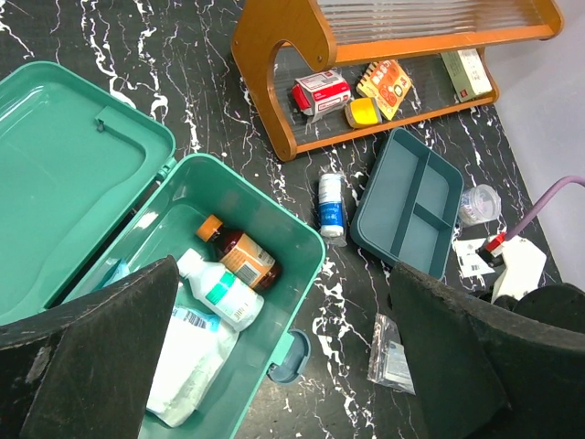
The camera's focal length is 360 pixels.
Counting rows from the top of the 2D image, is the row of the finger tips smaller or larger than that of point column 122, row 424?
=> Smaller
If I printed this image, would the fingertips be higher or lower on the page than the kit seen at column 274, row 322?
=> Higher
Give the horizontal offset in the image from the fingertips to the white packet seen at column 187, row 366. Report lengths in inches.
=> Left 3.6 inches
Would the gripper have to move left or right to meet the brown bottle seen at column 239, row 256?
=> Left
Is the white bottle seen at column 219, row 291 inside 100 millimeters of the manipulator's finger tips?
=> Nope
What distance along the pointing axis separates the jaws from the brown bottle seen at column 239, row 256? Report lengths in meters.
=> 0.138 meters
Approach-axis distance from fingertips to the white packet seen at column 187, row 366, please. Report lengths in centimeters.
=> 3.1 centimeters
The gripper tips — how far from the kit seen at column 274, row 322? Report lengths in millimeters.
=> 201 millimeters
